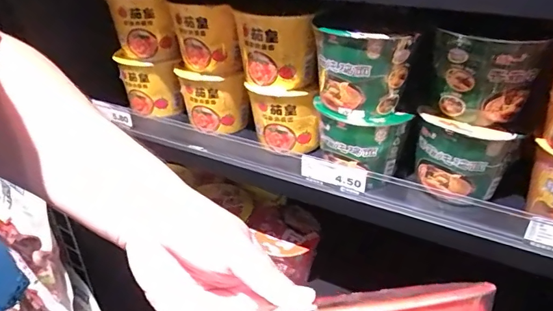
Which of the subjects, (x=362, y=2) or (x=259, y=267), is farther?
(x=362, y=2)

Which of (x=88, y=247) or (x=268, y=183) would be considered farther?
(x=88, y=247)

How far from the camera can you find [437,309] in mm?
168

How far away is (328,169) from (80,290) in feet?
2.04

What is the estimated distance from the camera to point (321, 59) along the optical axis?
1.711ft

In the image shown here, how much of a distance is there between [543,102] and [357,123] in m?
0.20

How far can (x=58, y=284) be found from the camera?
0.79 m

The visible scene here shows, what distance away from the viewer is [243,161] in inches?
25.37

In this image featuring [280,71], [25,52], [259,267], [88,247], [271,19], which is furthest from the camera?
[88,247]

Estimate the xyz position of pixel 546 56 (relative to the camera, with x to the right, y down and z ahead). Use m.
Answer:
(0.279, -0.102, 0.436)

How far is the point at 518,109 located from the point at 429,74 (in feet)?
0.41

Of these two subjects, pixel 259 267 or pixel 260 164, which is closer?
pixel 259 267

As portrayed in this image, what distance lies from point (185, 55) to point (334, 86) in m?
0.28

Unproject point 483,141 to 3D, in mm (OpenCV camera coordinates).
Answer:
(230, -16, 469)

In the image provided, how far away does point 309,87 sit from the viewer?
0.61 metres

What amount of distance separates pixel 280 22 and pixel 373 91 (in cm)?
14.5

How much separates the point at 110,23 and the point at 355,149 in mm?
478

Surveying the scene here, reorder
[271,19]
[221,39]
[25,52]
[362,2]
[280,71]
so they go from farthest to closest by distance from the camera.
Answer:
[221,39] > [280,71] > [271,19] > [362,2] > [25,52]

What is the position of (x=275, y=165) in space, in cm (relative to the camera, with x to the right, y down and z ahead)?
(-0.1, 1.4, 62.8)

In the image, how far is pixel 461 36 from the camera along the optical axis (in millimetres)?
449

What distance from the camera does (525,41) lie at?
42.1 cm

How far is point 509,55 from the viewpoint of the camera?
43.3cm

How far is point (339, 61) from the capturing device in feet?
1.63
